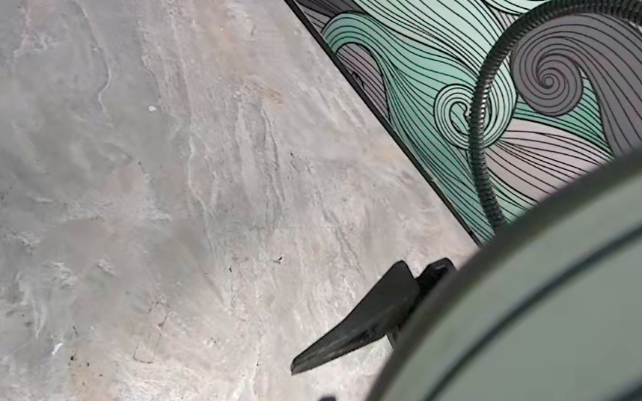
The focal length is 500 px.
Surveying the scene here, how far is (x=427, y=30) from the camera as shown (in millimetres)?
775

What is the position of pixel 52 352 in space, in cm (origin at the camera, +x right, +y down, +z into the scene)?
(-24.4, 12.6, 49.5)

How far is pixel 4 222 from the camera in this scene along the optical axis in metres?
0.516

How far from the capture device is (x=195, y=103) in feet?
2.203

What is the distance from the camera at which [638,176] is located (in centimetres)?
5.8

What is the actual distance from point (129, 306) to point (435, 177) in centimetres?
55.4

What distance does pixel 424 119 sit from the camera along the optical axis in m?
0.857

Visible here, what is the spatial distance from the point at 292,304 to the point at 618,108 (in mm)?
486

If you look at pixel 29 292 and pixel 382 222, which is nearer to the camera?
pixel 29 292

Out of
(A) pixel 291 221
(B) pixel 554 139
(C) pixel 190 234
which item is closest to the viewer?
(C) pixel 190 234

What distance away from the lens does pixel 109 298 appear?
21.04 inches

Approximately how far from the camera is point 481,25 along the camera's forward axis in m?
0.715

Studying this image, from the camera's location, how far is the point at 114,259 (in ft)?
1.805

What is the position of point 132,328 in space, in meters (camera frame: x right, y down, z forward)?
(-0.186, 0.116, 0.534)

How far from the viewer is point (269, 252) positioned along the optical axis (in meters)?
0.636

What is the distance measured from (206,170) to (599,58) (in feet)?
1.736

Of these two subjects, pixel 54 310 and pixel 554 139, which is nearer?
pixel 54 310

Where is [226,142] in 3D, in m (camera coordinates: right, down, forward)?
(-0.124, -0.074, 0.669)

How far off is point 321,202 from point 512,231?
64.0 centimetres

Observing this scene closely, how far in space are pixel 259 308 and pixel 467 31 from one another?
47.7cm

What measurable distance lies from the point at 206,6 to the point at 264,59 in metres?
0.114

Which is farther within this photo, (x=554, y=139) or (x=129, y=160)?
(x=554, y=139)

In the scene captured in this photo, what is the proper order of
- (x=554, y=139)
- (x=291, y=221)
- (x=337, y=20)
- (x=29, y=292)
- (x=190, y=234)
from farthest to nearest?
1. (x=337, y=20)
2. (x=554, y=139)
3. (x=291, y=221)
4. (x=190, y=234)
5. (x=29, y=292)
